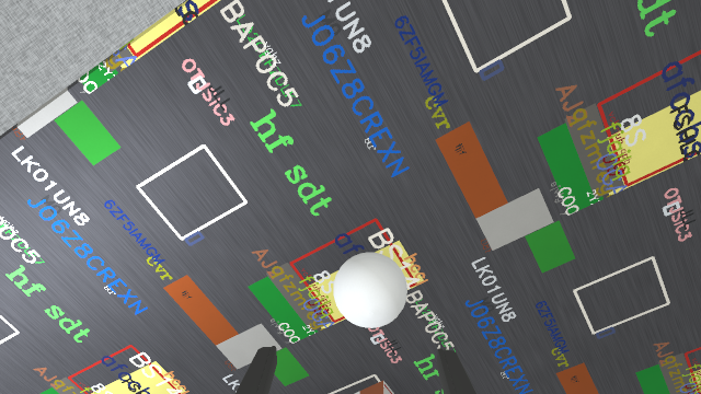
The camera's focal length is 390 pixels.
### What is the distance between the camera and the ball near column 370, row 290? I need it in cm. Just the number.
20.7

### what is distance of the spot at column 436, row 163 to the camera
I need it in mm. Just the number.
221

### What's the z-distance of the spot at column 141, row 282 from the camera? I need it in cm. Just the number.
25.4

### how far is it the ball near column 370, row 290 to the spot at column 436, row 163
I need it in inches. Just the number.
3.1

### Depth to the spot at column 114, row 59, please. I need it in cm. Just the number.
20.2

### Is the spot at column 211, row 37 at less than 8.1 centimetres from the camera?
No

